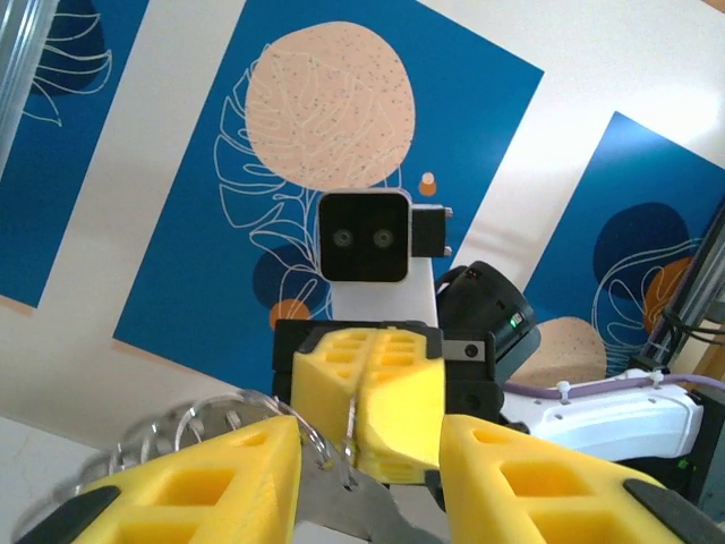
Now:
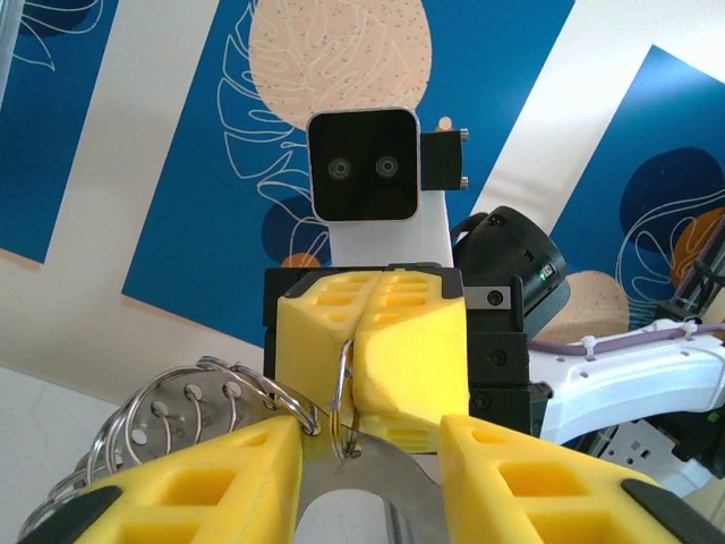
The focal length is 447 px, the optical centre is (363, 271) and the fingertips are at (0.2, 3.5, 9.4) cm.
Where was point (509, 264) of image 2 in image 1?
[483, 312]
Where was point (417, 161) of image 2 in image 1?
[408, 233]
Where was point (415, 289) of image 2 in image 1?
[404, 349]
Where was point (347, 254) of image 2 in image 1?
[345, 309]
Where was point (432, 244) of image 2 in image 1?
[419, 303]
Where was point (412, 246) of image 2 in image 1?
[402, 305]
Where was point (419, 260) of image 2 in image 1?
[408, 318]
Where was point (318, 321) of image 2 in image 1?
[329, 377]
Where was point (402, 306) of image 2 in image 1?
[395, 365]
